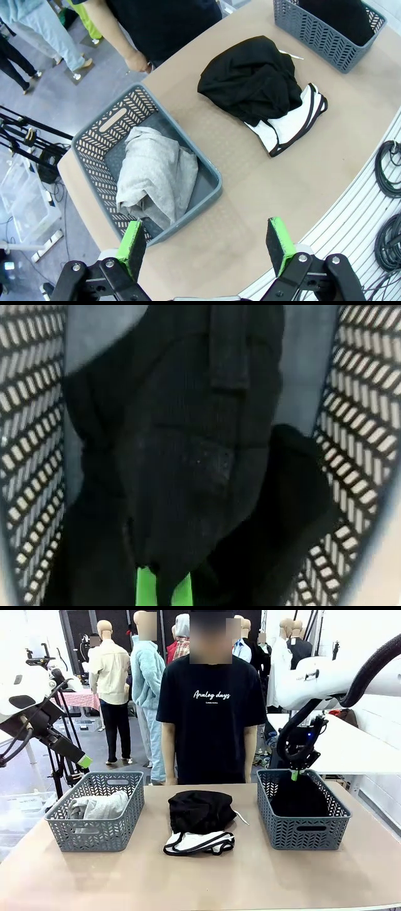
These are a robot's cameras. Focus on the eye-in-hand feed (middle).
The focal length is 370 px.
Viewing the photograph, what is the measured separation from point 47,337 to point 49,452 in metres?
0.08

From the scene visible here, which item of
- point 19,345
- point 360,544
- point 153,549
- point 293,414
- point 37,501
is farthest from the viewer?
point 293,414

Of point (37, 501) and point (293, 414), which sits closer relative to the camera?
point (37, 501)

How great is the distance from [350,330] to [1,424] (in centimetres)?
23.3

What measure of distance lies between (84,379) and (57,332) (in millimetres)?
40

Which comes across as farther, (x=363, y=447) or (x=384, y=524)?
(x=363, y=447)

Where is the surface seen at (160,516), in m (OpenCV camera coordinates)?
(-0.013, 0.020, 0.125)

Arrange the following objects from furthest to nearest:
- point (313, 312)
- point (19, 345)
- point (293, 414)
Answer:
point (293, 414), point (313, 312), point (19, 345)

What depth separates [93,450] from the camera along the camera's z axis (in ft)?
0.87

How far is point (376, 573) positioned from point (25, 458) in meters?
0.37

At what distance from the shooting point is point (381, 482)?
19.6 cm

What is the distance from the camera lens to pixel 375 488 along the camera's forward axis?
202 millimetres

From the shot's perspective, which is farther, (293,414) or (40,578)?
(293,414)

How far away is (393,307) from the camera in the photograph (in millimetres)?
191

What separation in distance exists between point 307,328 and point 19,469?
0.22 metres

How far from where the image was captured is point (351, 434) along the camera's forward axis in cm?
23.9

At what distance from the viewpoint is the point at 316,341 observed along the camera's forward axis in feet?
0.90

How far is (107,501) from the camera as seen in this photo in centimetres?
25.4

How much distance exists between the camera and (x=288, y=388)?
11.31 inches

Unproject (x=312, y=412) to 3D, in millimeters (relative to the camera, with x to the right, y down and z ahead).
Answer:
(91, -36, 296)

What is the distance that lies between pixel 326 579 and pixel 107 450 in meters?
0.18

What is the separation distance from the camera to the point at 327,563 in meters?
0.25

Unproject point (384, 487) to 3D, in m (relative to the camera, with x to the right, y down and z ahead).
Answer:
(0.103, 0.016, 0.194)
